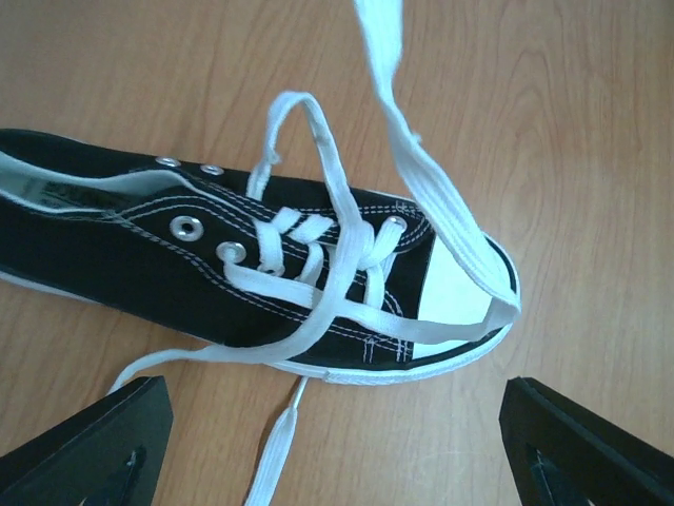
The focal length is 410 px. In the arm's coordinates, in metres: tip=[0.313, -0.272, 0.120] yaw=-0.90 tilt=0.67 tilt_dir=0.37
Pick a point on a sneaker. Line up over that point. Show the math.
Sneaker: at (335, 284)
Where the gripper would land: (289, 373)
Offset right in the picture ≈ 0.010 m
Offset up in the picture ≈ 0.034 m
Picture right, in the arm's axes = (cos(yaw), sin(yaw)) = (cos(-0.90), sin(-0.90)) = (0.622, -0.783)
Picture up, in the arm's axes = (-sin(yaw), cos(yaw)) = (0.783, 0.622)
Move = offset right × picture right + offset up × picture up = 0.010 × (0.622, -0.783) + 0.034 × (0.783, 0.622) = (0.033, 0.013) m
Target = tip + move = (0.313, -0.272) + (0.033, 0.013) = (0.346, -0.259) m
Length of the move = √(0.033² + 0.013²) = 0.035 m
Lined up already (within 0.02 m)? 0.035 ≥ 0.02, so no
